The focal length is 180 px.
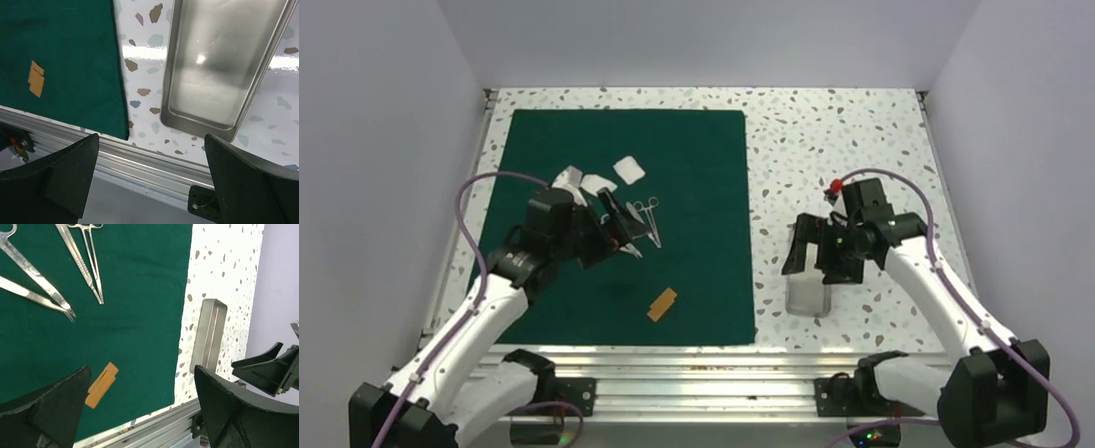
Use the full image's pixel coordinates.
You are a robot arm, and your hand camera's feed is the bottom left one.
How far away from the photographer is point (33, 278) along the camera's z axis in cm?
20.8

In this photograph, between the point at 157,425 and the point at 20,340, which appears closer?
the point at 20,340

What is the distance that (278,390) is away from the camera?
32.8cm

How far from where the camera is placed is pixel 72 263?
0.235 metres

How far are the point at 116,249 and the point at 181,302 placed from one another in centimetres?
18.1

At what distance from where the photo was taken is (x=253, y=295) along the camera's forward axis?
2.341 ft

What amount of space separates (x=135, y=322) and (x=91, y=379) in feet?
0.389

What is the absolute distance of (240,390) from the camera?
9.2 cm

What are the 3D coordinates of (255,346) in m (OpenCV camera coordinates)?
(0.423, 0.039, 0.741)

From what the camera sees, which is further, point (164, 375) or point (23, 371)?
point (164, 375)

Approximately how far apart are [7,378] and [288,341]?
0.808m

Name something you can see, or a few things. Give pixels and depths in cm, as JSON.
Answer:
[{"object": "tan strip", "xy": [101, 385], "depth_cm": 29.0}]

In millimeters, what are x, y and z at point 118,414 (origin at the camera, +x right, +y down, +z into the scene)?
(-60, 136, 321)

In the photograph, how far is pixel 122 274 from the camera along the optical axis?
0.946ft

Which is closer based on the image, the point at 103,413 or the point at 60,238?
the point at 60,238

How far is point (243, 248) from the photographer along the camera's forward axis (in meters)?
0.594

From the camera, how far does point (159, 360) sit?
1.236ft

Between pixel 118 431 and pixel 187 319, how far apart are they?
0.277 meters
